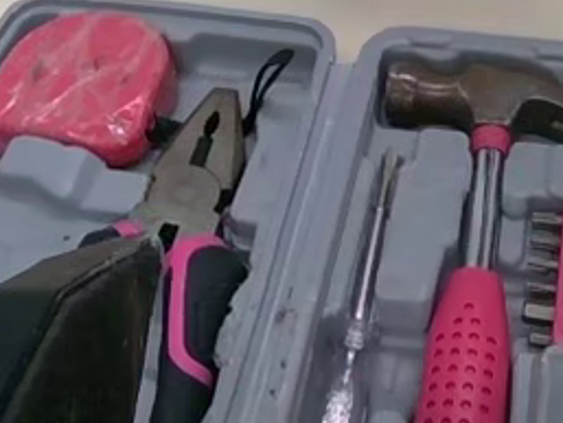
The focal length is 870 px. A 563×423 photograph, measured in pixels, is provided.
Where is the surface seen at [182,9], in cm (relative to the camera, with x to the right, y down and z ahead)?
(-3.3, -6.9, 30.1)

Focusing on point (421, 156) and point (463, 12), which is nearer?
point (421, 156)

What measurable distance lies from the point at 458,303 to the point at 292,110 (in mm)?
85

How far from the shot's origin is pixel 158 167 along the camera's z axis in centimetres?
26.8

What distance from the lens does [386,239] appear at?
241 mm

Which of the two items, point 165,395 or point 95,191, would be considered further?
point 95,191

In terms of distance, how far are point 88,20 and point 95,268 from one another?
233mm

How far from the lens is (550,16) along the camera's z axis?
305 millimetres

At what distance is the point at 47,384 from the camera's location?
0.232ft

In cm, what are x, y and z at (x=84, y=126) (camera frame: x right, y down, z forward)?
(-6.0, -2.7, 27.6)

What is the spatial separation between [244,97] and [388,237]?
7.8cm

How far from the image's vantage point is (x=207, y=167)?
26.5cm

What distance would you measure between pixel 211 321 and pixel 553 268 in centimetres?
9.4

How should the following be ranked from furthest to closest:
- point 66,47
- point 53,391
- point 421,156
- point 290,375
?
point 66,47
point 421,156
point 290,375
point 53,391

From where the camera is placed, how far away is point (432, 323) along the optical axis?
22.7 cm

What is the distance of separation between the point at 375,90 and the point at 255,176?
1.91 inches

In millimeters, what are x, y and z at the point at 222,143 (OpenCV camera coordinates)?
(-17, -21, 270)

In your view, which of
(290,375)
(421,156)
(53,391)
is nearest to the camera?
(53,391)

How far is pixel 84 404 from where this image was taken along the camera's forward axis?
0.256 feet

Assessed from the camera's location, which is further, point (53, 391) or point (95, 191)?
point (95, 191)

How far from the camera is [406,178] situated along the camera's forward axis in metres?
0.252

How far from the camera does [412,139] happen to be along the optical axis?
0.872 ft

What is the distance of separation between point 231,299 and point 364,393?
4.5 centimetres
